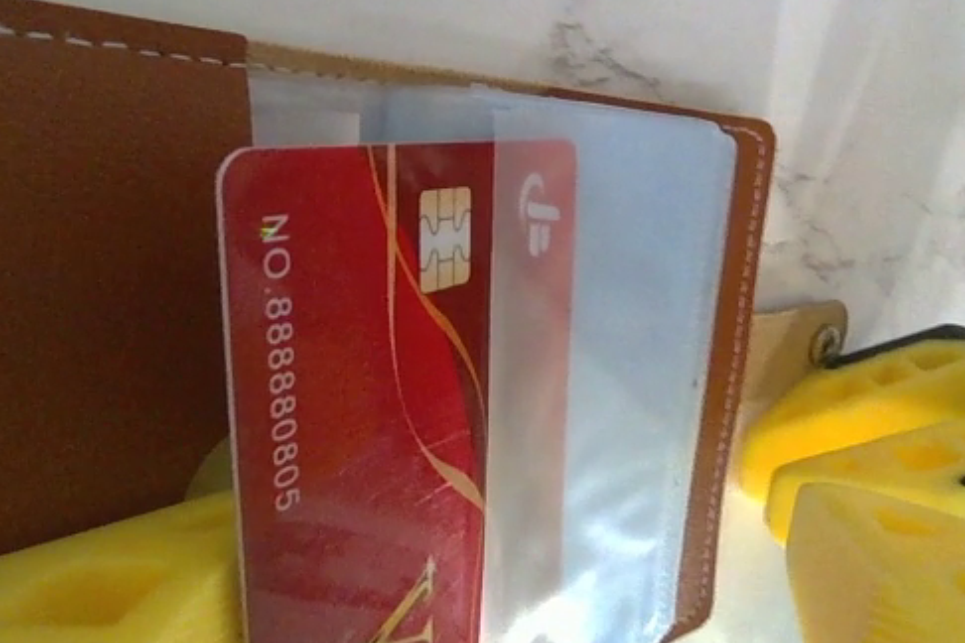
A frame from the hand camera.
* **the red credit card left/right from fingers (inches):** left 0.7
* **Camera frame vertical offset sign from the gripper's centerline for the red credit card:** up
